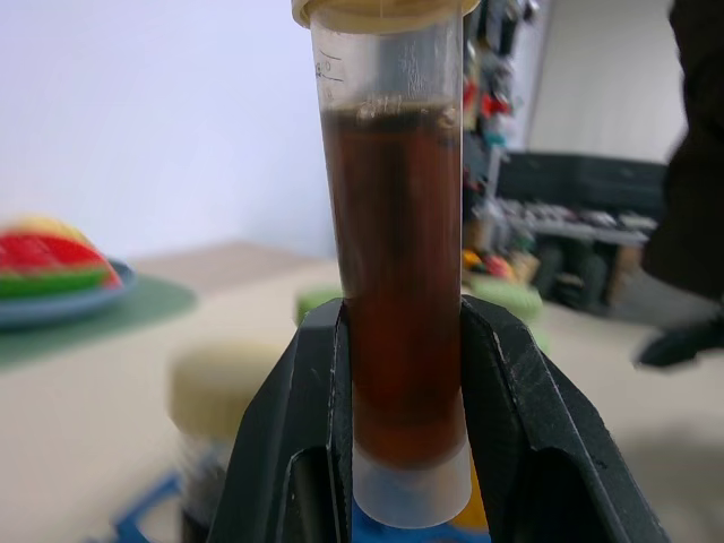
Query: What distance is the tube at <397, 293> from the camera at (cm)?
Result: 8.0 cm.
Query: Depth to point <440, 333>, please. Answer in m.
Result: 0.083 m.
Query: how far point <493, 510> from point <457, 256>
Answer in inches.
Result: 1.7 in.
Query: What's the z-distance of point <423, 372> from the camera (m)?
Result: 0.084 m.
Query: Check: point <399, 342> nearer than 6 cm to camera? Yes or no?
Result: No.
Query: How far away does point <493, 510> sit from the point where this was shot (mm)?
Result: 68 mm.
